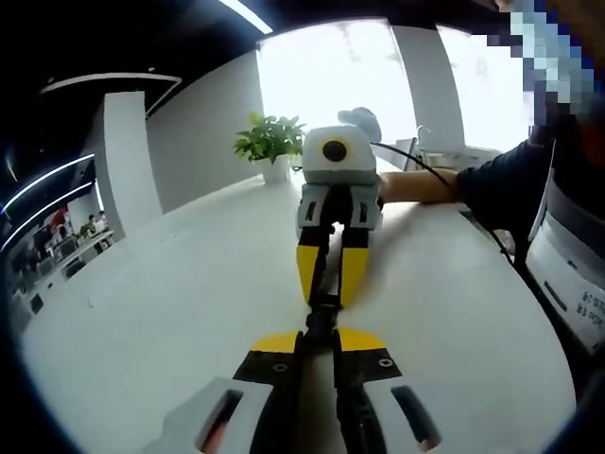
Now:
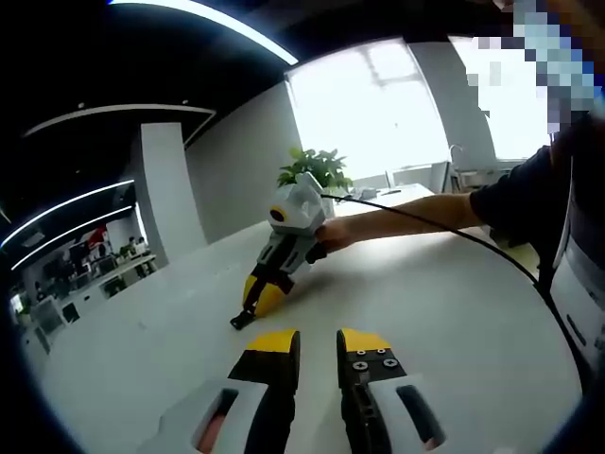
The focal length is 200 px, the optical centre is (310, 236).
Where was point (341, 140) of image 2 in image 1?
[306, 109]
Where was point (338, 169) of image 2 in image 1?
[298, 137]
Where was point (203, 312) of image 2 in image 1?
[148, 283]
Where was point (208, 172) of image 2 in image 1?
[168, 142]
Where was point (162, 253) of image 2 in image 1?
[119, 228]
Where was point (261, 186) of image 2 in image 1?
[220, 156]
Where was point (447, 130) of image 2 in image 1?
[417, 111]
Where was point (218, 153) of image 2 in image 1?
[180, 122]
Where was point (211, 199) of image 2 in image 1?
[169, 169]
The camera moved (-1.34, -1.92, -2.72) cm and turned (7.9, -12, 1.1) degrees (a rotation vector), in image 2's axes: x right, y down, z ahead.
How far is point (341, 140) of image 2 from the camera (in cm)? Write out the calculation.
In image 1: (306, 109)
Lens distortion: too large to triangulate
Depth by eye: about 236.3 cm
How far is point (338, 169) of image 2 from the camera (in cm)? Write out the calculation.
In image 1: (298, 137)
Lens distortion: too large to triangulate
Depth by eye: about 96.7 cm
